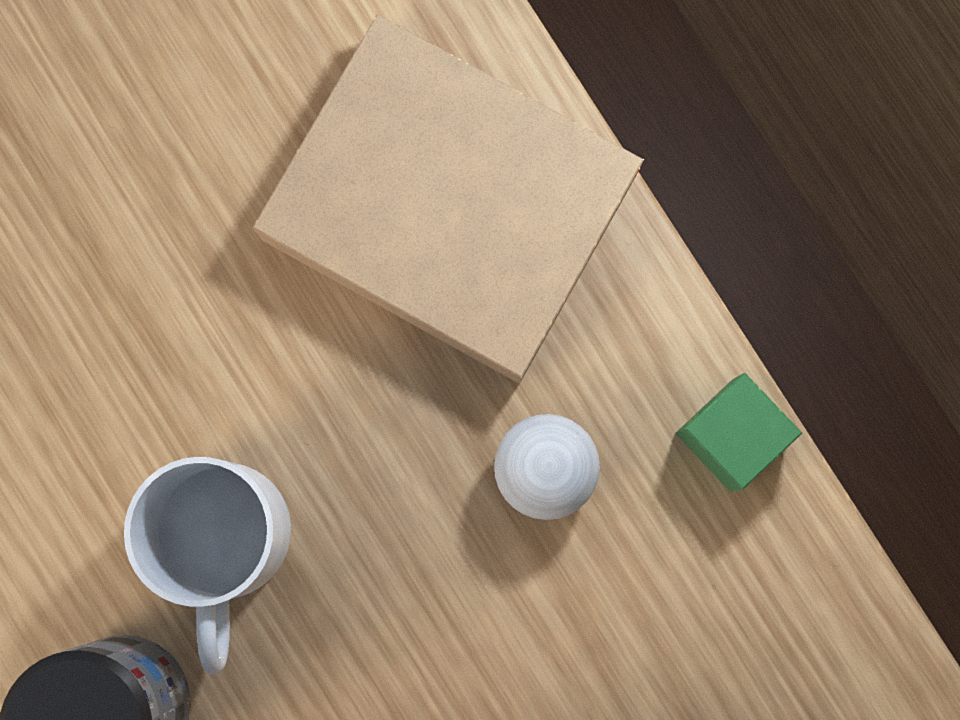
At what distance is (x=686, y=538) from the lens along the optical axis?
870 mm

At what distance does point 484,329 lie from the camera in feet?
2.762

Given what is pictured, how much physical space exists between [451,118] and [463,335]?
11.9 cm

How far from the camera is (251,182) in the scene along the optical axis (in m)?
0.890

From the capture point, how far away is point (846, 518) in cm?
87.2

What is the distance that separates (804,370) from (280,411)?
837 millimetres

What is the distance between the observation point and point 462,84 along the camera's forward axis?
0.855 metres

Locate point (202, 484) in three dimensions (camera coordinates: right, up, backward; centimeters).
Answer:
(-15.3, -6.9, -86.9)

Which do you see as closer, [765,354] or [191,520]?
[191,520]

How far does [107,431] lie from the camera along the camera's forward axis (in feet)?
2.873

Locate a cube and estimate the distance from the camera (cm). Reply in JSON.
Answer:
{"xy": [738, 433], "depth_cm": 83.2}

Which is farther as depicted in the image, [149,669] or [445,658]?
[445,658]

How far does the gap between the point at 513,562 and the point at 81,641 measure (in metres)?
0.241

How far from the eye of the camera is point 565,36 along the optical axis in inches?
63.94

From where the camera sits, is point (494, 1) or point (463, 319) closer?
point (463, 319)

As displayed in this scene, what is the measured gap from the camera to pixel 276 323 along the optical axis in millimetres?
882

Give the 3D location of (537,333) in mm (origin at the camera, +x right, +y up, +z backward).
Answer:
(31, 14, -842)

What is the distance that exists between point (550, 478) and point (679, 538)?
0.322 feet

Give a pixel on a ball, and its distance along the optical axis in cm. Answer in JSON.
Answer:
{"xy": [547, 466], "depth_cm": 81.7}
